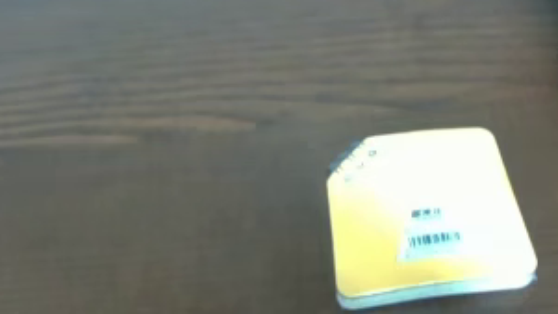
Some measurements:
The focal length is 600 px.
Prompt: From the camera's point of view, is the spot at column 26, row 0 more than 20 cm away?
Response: yes

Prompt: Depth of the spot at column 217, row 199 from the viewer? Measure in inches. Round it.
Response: roughly 12 in

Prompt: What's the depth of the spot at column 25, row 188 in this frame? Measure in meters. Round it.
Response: roughly 0.32 m

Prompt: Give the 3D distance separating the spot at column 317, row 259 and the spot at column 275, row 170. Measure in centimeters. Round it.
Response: roughly 6 cm

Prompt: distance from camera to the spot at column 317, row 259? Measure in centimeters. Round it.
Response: roughly 26 cm

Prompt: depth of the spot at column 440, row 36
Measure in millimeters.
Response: roughly 348 mm

